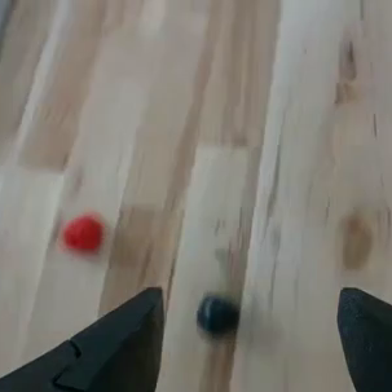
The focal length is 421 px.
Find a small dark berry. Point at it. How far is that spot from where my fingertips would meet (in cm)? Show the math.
Where the fingertips would meet: pixel (260, 309), depth ≈ 11.0 cm
Small dark berry: pixel (218, 315), depth ≈ 23.6 cm
Forward = object depth - fingertip depth = 23.6 - 11.0 = 12.6 cm
Right of the fingertips ≈ -1.2 cm
Down from the fingertips ≈ 2.5 cm
Total distance = √(forward² + right² + down²) = √(12.6² + (-1.2)² + 2.5²) = 12.9 cm
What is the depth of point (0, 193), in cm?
29.1
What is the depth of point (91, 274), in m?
0.270
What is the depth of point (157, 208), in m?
0.277
